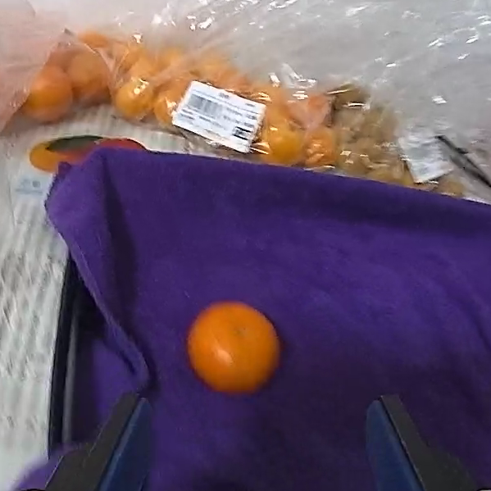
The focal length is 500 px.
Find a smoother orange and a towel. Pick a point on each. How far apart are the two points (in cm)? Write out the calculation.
Smoother orange: pixel (234, 350), depth ≈ 21.1 cm
Towel: pixel (438, 302), depth ≈ 30.0 cm
Difference in the image plane ≈ 12.4 cm
Depth difference = 30.0 - 21.1 = 8.9 cm
Distance = sqrt(difference in the image plane^2 + depth difference^2) = sqrt(12.4^2 + 8.9^2) = 15.3 cm
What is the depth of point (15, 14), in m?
0.244
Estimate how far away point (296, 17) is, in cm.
35.3
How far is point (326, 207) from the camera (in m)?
0.308
